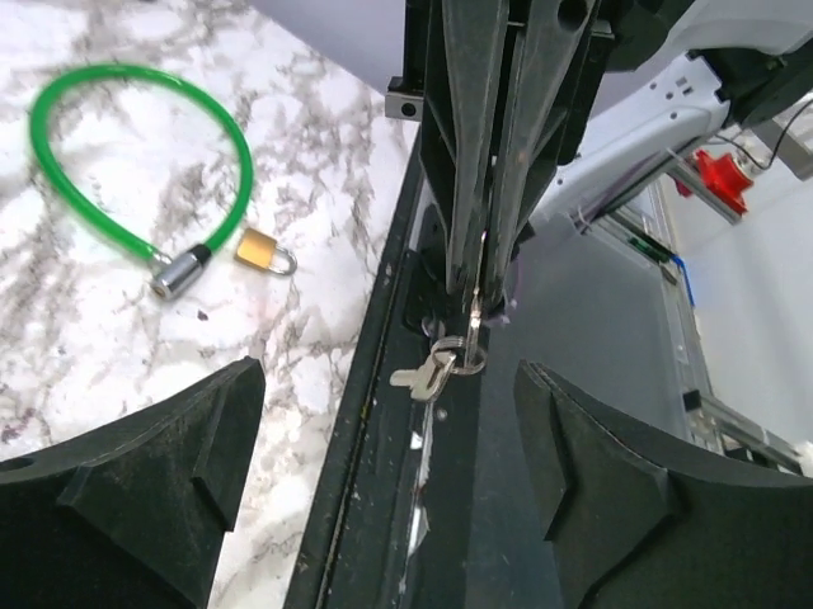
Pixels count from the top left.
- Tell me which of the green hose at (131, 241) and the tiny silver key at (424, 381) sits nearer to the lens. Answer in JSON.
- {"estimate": "tiny silver key"}
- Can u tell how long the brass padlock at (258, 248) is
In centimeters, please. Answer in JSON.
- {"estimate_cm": 5.8}
